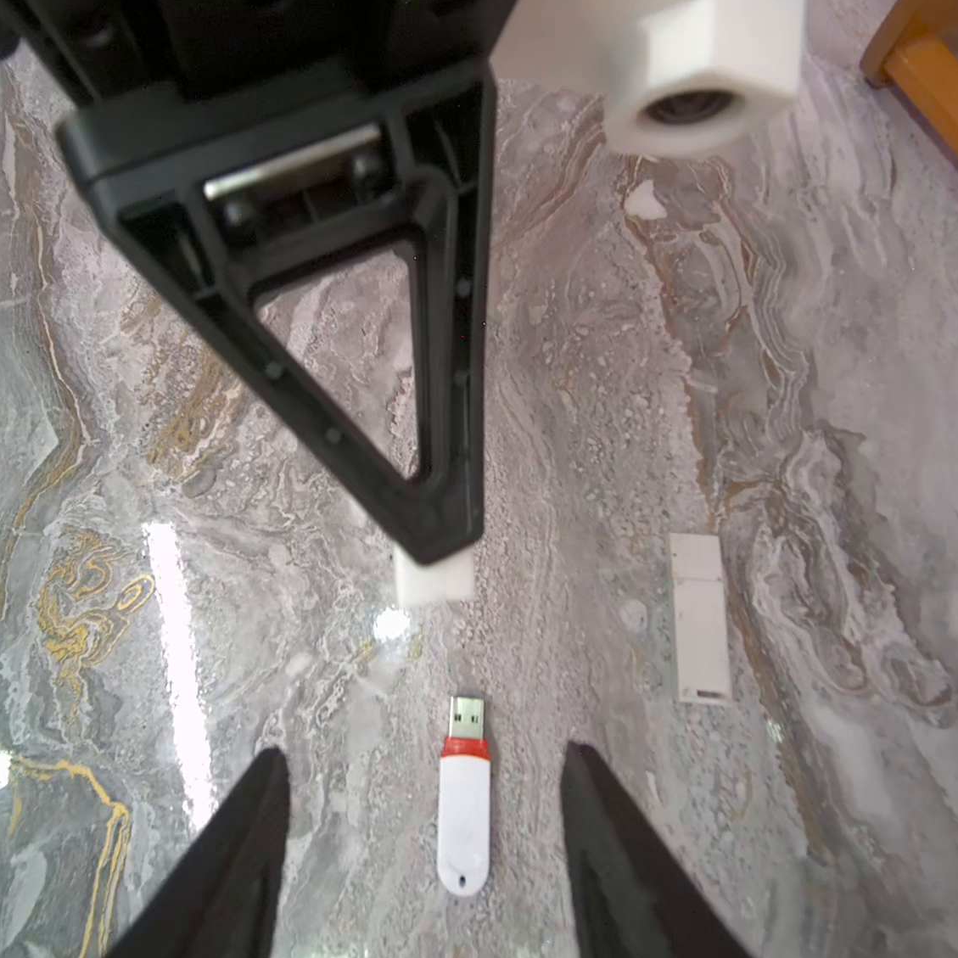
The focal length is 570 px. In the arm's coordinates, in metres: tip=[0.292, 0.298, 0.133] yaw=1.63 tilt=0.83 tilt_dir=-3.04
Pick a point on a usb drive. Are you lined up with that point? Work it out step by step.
Usb drive: at (461, 798)
Spot straight below the gripper: (435, 732)
Offset right in the picture: about 0.009 m
Offset up in the picture: about -0.019 m
Picture right, in the arm's axes = (cos(yaw), sin(yaw)) = (cos(1.63), sin(1.63)) = (-0.059, 0.998)
Picture up, in the arm's axes = (-sin(yaw), cos(yaw)) = (-0.998, -0.059)
Move = offset right * picture right + offset up * picture up = 0.009 * (-0.059, 0.998) + (-0.019) * (-0.998, -0.059) = (0.018, 0.010) m
Target = tip + move = (0.292, 0.298) + (0.018, 0.010) = (0.310, 0.308) m
Distance to move = sqrt(0.018^2 + 0.010^2) = 0.021 m
Lined up (within 0.02 m)? 0.021 >= 0.02, so no
